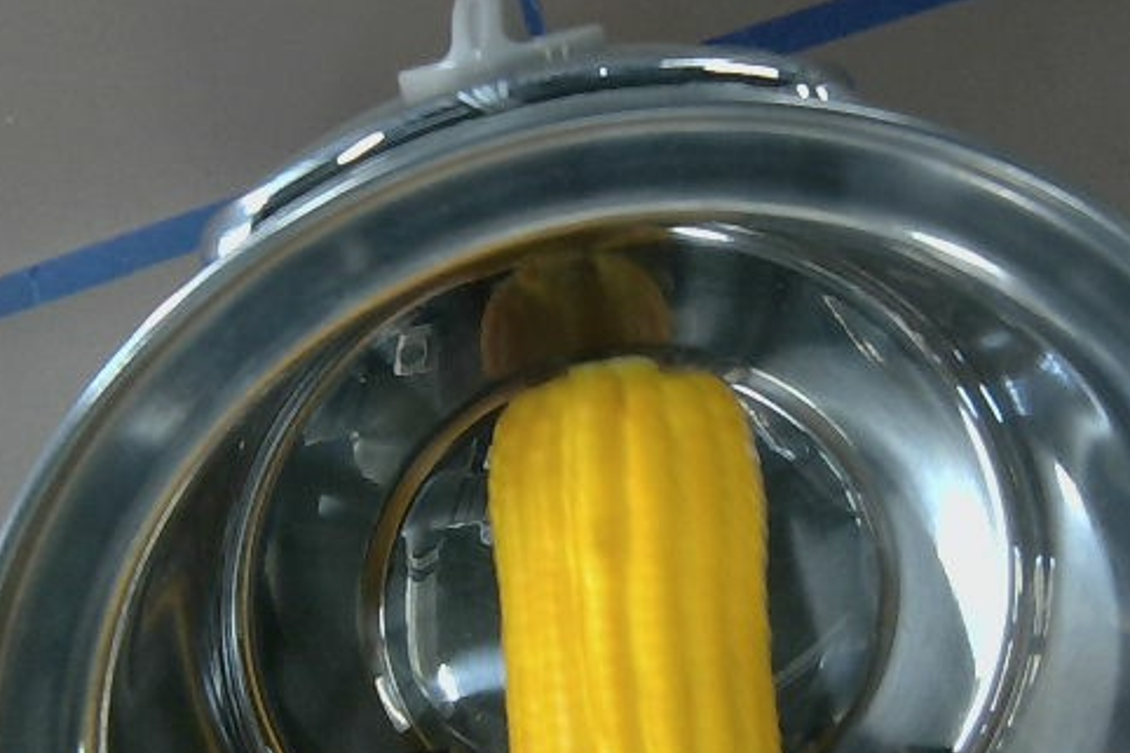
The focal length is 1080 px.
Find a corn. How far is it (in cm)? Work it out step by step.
Pixel: (627, 503)
Edge pixels: (506, 677), (770, 660)
Size in pixels = √((770 − 506)² + (677 − 660)²) = 265 px
Actual size ≈ 5.4 cm
Depth = focal length × actual size / size in pixels = 1080 × 5.4 / 265 = 22.0 cm
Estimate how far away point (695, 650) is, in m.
0.209
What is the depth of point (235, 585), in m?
0.225
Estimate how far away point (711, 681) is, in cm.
21.1
